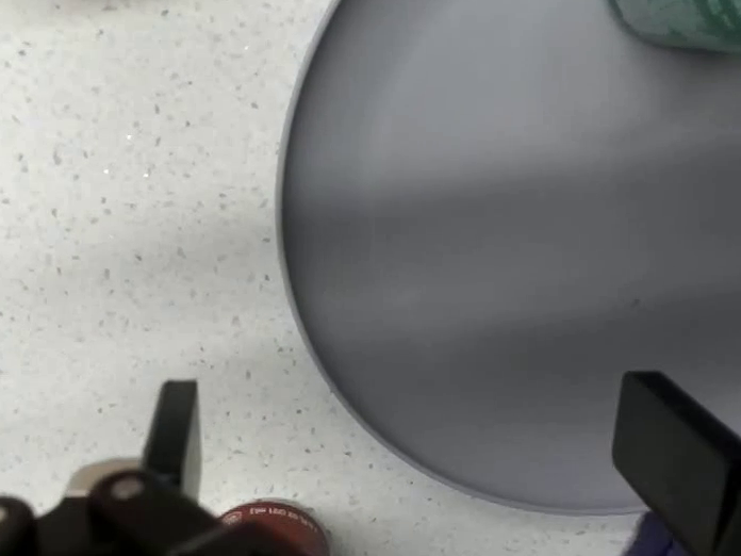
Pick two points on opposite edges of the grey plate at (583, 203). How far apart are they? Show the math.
Real span: about 19.7 cm
Edge pixels: (607, 10), (607, 511)
Span in the image = 511 - 10 = 501 px
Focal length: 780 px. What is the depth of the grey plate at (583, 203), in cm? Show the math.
Distance from the camera = focal length * real span / span in the image = 780 * 19.7 / 501 = 30.7 cm
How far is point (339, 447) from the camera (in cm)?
33.0
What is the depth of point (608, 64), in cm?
26.7
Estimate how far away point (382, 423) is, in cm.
31.0
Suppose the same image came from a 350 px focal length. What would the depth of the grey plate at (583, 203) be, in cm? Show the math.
Distance from the camera = focal length * real span / span in the image = 350 * 19.7 / 501 = 13.8 cm
